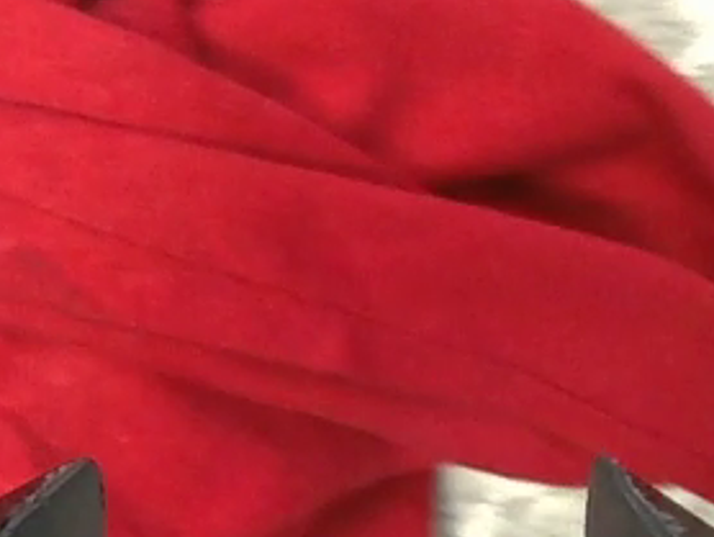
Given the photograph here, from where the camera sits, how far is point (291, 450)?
21.4cm

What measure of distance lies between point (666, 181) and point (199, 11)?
11.0 cm

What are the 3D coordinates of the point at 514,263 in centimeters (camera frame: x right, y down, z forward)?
(3.3, -0.1, 21.2)

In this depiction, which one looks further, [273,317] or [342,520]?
[342,520]

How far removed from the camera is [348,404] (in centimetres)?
21.2

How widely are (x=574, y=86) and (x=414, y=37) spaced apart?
0.037 metres

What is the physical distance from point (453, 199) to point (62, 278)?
0.087m

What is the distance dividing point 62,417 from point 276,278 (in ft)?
0.169

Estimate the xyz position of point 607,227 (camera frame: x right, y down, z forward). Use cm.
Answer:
(5.9, -0.9, 23.8)

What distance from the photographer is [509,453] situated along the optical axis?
0.231 m

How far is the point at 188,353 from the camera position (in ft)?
0.652

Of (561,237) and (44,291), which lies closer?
(44,291)

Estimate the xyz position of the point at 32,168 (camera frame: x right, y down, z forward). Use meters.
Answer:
(-0.060, -0.018, 0.191)

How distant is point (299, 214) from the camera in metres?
0.198

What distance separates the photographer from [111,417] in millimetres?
202

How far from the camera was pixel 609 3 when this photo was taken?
258 millimetres

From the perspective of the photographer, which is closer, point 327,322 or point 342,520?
point 327,322

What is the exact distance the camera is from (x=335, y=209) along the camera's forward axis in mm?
200

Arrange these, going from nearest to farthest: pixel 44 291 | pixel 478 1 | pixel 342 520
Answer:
pixel 44 291
pixel 478 1
pixel 342 520

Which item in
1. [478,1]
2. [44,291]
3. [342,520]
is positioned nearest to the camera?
[44,291]

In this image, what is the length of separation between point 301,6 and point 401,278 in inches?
2.27

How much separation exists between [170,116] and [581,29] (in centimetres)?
8.9

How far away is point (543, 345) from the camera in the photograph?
21.8cm
